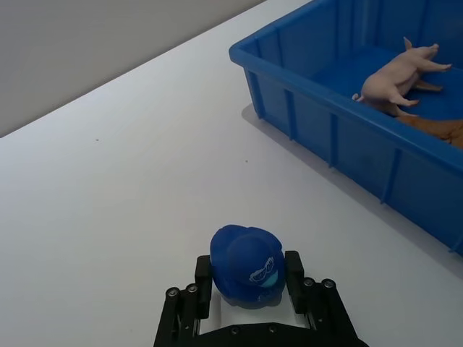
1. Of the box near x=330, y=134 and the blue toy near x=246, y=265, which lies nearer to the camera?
The blue toy.
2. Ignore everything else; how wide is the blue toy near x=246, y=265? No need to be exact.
0.04 metres.
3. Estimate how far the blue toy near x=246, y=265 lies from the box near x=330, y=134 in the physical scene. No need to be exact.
0.10 metres.
